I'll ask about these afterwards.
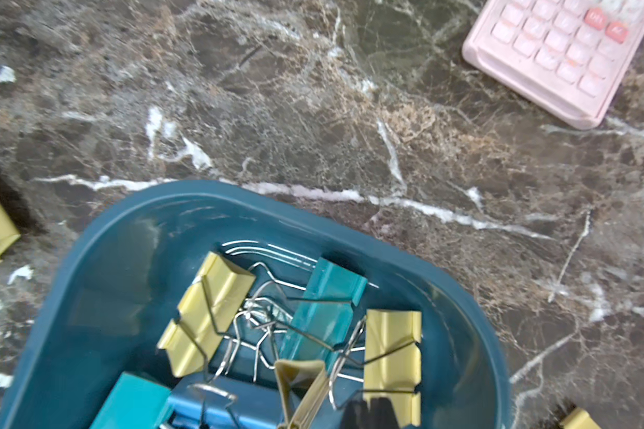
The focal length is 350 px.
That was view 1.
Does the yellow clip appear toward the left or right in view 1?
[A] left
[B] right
[A] left
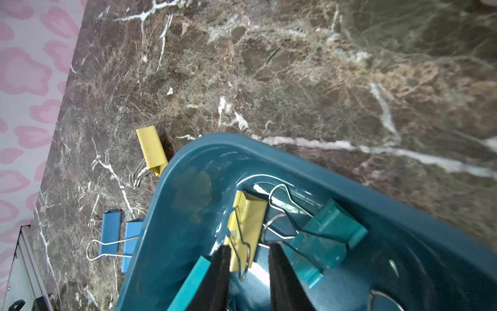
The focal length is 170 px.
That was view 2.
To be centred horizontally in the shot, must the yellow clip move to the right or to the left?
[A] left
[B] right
[B] right
